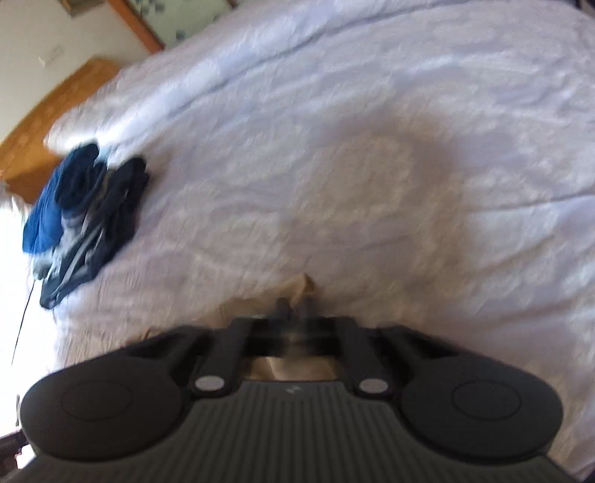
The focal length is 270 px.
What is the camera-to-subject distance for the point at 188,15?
1.395 m

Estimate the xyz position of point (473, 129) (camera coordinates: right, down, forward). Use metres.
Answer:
(0.142, -0.087, 0.171)

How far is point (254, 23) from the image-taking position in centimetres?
46.8

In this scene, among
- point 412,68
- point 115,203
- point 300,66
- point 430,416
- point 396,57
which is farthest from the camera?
point 300,66

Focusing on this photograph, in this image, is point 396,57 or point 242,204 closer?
point 242,204

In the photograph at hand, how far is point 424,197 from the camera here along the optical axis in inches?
6.47

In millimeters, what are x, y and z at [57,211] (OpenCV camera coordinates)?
(-346, -41, 301)

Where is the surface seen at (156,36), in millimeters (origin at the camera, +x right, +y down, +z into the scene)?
(-1046, -1566, 1518)

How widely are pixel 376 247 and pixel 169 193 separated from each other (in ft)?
0.946

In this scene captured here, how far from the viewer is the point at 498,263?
11.9cm

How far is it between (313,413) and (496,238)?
140mm

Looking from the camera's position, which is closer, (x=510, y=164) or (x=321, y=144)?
(x=510, y=164)

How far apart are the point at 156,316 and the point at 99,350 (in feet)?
0.369

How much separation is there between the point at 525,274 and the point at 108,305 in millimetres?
391

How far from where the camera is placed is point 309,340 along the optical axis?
3.59 inches

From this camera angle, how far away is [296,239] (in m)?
0.197

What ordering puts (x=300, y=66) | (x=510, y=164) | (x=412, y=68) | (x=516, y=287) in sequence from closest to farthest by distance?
(x=516, y=287) < (x=510, y=164) < (x=412, y=68) < (x=300, y=66)

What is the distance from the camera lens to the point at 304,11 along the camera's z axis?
404mm

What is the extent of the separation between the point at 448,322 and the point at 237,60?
0.597 metres

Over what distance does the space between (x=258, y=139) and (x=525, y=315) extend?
0.302m

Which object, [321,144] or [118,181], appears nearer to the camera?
[321,144]

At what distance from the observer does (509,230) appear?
12.4cm

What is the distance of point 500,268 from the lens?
4.61 inches
